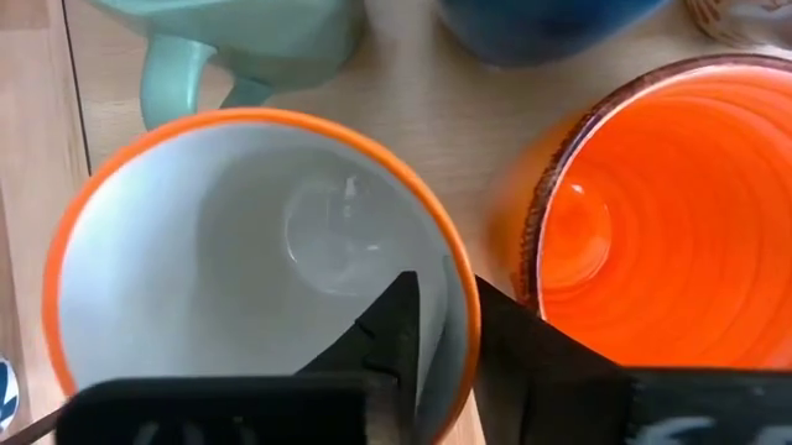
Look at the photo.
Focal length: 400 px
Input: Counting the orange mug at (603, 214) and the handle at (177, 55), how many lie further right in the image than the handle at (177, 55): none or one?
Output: One.
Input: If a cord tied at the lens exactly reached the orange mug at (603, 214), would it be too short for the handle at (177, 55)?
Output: No.
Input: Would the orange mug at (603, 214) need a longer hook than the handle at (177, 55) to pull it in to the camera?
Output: Yes.
